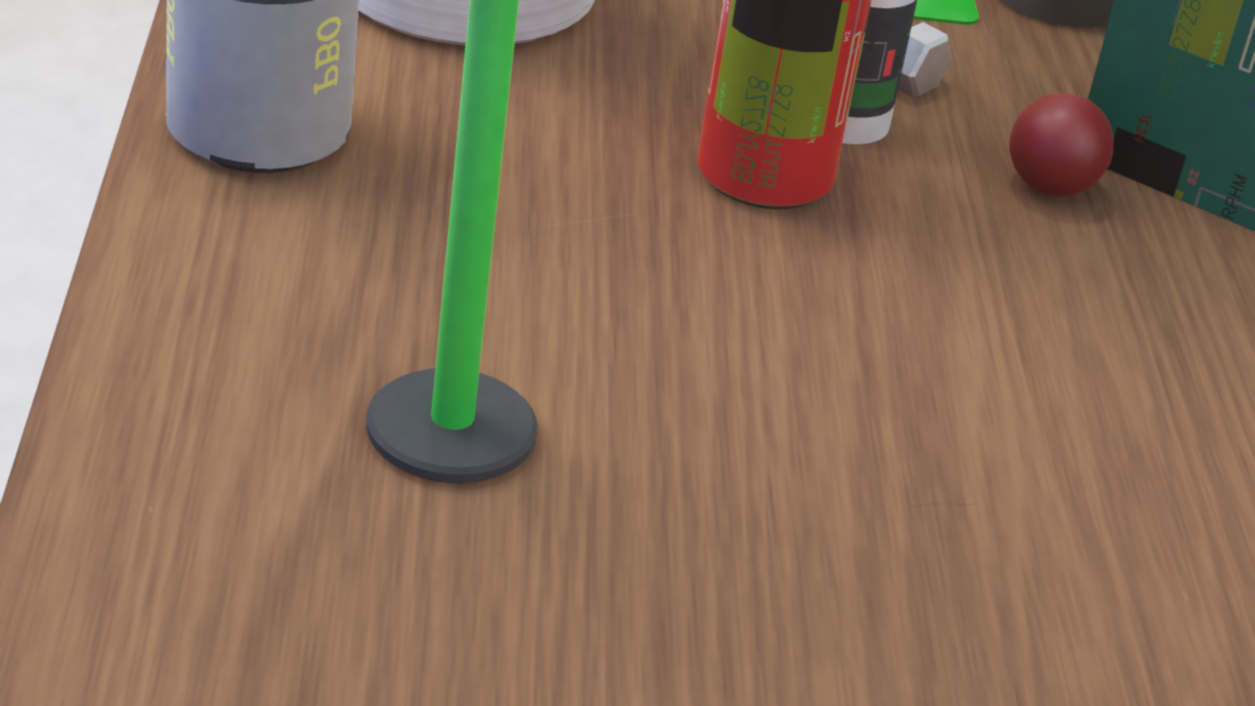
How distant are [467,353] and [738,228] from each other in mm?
219

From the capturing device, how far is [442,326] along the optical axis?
889 mm

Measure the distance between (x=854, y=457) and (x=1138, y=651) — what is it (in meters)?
0.141

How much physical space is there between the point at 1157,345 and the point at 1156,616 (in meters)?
0.186

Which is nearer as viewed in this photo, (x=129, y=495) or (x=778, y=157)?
(x=129, y=495)

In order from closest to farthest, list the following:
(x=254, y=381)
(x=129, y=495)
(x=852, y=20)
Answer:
(x=129, y=495) < (x=254, y=381) < (x=852, y=20)

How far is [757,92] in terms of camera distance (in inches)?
41.37

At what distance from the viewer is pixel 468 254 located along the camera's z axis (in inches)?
34.02

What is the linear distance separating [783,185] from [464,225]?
0.258 m

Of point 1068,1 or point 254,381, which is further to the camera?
point 1068,1

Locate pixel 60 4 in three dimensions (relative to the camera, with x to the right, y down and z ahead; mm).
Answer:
(-697, -428, 2866)

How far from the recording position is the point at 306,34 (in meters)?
1.018

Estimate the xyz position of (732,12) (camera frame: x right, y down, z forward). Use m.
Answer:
(0.047, -0.153, 1.044)

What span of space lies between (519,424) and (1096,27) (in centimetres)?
51.5

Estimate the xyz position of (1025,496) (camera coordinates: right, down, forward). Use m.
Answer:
(0.159, 0.058, 0.936)

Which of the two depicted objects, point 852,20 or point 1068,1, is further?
point 1068,1

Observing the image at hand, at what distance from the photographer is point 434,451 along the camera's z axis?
0.900 metres

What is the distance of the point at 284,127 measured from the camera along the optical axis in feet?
3.417

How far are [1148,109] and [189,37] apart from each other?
457mm

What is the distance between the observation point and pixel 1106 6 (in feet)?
4.179

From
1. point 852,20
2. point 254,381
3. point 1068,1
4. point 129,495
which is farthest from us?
point 1068,1

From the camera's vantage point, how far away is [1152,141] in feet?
3.725

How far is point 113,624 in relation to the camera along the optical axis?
0.814 m
